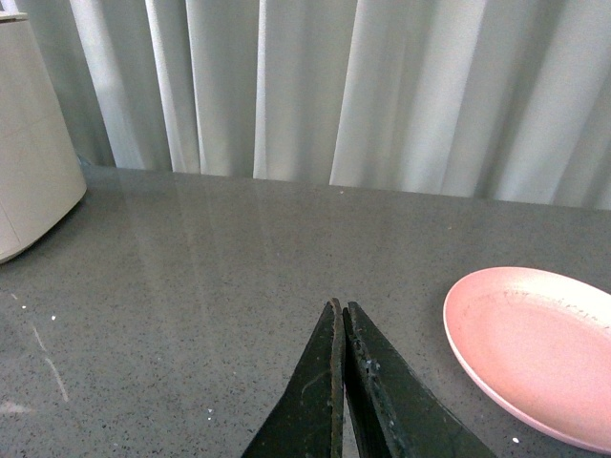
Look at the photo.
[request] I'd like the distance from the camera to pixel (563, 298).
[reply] 45.2 cm
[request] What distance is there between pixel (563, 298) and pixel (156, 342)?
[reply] 47.3 cm
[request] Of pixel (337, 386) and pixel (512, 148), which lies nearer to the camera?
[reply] pixel (337, 386)
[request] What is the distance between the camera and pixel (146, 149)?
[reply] 77.9 cm
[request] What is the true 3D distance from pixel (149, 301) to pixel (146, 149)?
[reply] 42.9 cm
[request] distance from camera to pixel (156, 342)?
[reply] 40.6 cm
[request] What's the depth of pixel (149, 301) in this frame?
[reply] 46.2 cm
